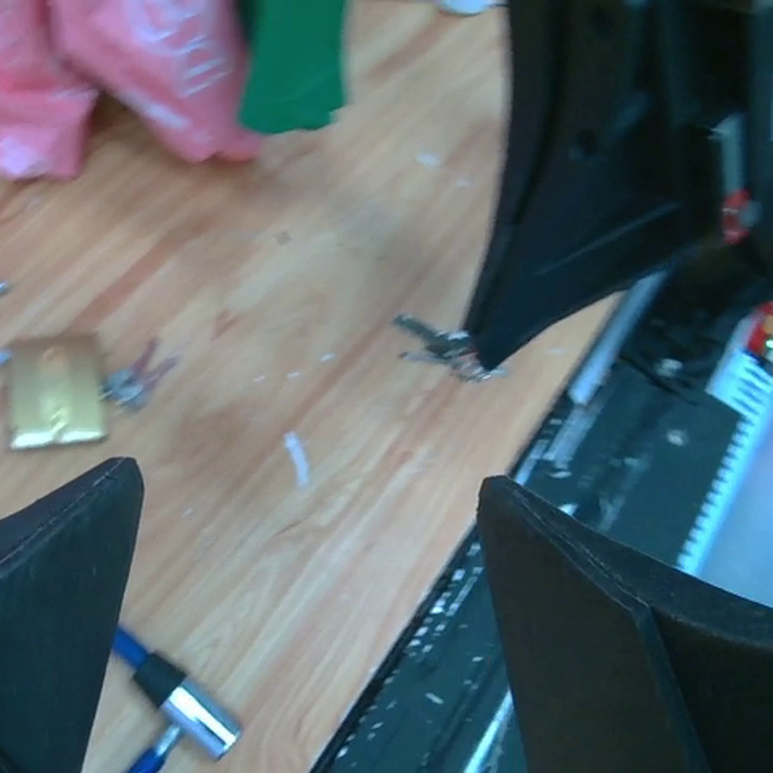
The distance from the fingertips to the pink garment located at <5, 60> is 0.358 meters.
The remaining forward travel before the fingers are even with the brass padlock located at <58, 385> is 0.174 meters.
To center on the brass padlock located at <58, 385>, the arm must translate left.
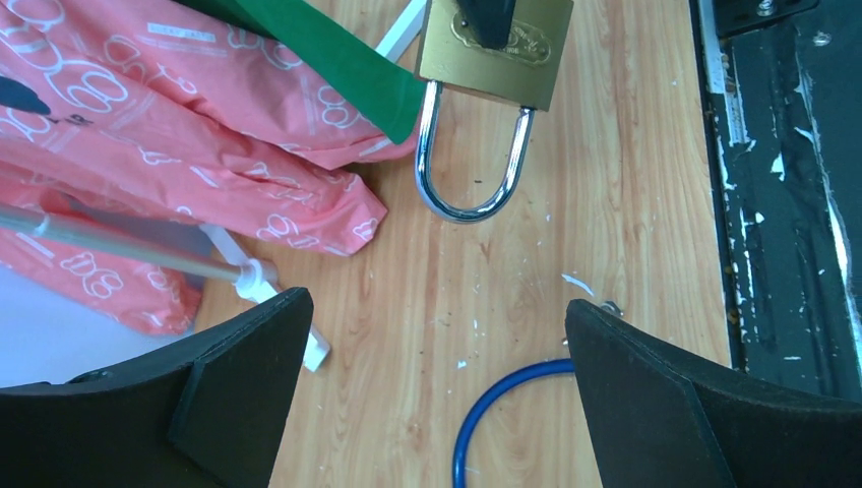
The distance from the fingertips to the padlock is 0.108 meters.
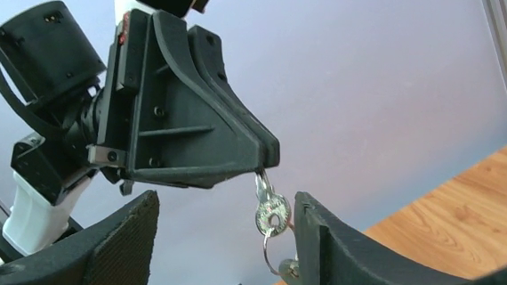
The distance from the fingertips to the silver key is 0.022 meters.
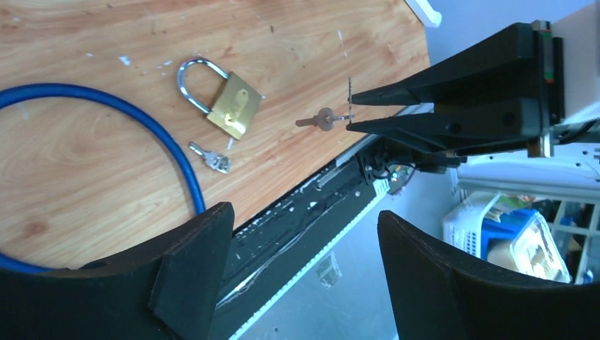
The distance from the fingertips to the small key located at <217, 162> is 0.243 meters.
